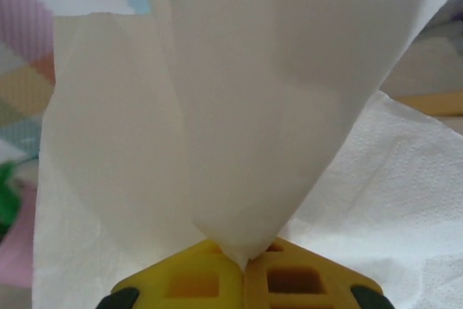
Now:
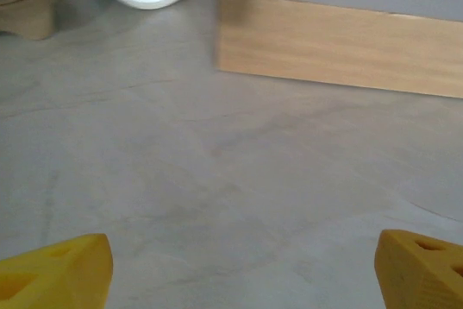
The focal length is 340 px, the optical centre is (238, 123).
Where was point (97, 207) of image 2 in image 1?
out of view
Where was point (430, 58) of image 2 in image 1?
out of view
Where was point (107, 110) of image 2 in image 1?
out of view
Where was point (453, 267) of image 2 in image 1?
on the gripper
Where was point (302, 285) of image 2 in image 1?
out of view
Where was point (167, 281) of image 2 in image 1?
out of view
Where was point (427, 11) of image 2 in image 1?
out of view
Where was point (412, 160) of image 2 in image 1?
out of view
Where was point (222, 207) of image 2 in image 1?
out of view
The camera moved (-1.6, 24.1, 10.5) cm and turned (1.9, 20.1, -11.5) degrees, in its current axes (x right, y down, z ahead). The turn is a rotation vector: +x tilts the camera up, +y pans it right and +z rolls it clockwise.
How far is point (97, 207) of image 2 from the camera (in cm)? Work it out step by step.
Same point in image 1: out of view, so can't triangulate
Depth: about 16.3 cm
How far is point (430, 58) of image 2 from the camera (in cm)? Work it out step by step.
Same point in image 1: out of view, so can't triangulate
Depth: about 19.6 cm
